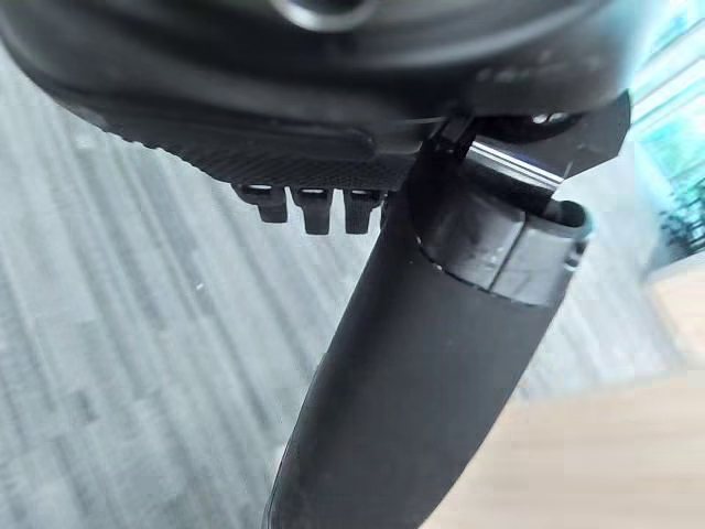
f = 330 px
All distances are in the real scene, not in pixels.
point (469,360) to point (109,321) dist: 0.677 m
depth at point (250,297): 0.719 m
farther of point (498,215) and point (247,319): Point (247,319)
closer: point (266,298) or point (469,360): Point (469,360)
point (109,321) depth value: 0.559 m
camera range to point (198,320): 0.638 m
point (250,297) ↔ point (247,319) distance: 0.052 m
